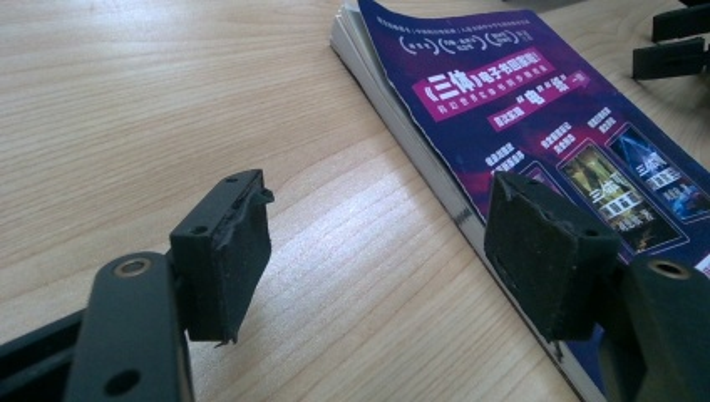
farther object (the spot at (241, 166) | the spot at (51, 250)): the spot at (241, 166)
measured distance the spot at (292, 231) to the spot at (29, 228): 88 mm
straight-line distance the spot at (461, 186) to the spot at (241, 166): 95 mm
the spot at (292, 231) distance to camera: 144 mm
the spot at (116, 186) camera depth: 136 mm
measured depth of the spot at (461, 186): 160 mm
distance camera to the spot at (29, 228): 122 mm
